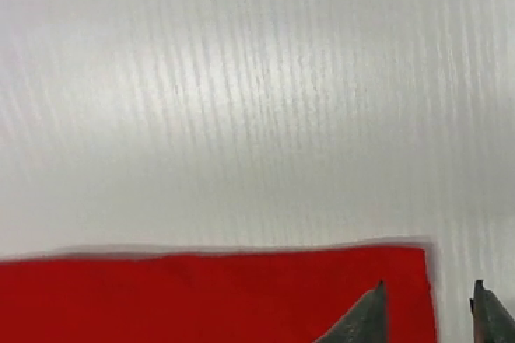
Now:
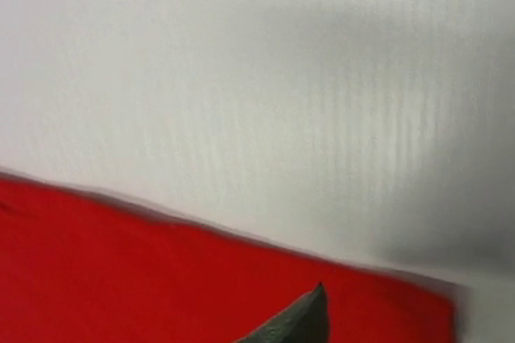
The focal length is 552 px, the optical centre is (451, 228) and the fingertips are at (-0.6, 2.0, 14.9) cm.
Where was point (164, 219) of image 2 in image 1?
[153, 257]
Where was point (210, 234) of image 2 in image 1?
[202, 256]
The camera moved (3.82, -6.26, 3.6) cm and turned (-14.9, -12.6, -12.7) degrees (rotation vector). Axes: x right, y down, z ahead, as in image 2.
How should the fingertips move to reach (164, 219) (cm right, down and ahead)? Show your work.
Same point in image 1: (153, 257)
Lens distortion: small
With the camera's turn undone = (153, 257) rotated by (14.9, 12.6, 12.7) degrees = (304, 66)
Shift in y = 66 - 219 = -153 px
Pixels from centre = 66 - 228 = -162 px
Depth = (focal length · move down - pixels from centre · move ahead) / shift = (552 · (-6.26) - (-162) · 3.6) / (-153) = (-3455.52 - (-583.2)) / (-153) = -2872.32 / (-153) = 18.8 cm
Right of the camera = (x - centre x) · depth / focal length = (164 - 451) · 18.8 / 552 = -9.8 cm
Down from the camera = (y - centre y) · depth / focal length = (219 - 228) · 18.8 / 552 = -0.3 cm
From the fingertips = (right, down, depth) - fingertips = (-9.8, -0.3, 18.8) - (-0.6, 2.0, 14.9) = (-9.2, -2.3, 3.9) cm
Would closing now pinch that exact spot? no
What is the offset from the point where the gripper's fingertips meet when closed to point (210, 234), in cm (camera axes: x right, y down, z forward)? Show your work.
Same point in image 1: (202, 256)
Lens distortion: small
With the camera's turn undone = (202, 256) rotated by (14.9, 12.6, 12.7) degrees = (347, 74)
Shift in y = 74 - 234 = -160 px
Pixels from centre = 74 - 228 = -154 px
Depth = (focal length · move down - pixels from centre · move ahead) / shift = (552 · (-6.26) - (-154) · 3.6) / (-160) = (-3455.52 - (-554.4)) / (-160) = -2901.12 / (-160) = 18.1 cm
Right of the camera = (x - centre x) · depth / focal length = (210 - 451) · 18.1 / 552 = -7.9 cm
Down from the camera = (y - centre y) · depth / focal length = (234 - 228) · 18.1 / 552 = 0.2 cm
From the fingertips = (right, down, depth) - fingertips = (-7.9, 0.2, 18.1) - (-0.6, 2.0, 14.9) = (-7.3, -1.8, 3.2) cm
Would closing now pinch that exact spot? no
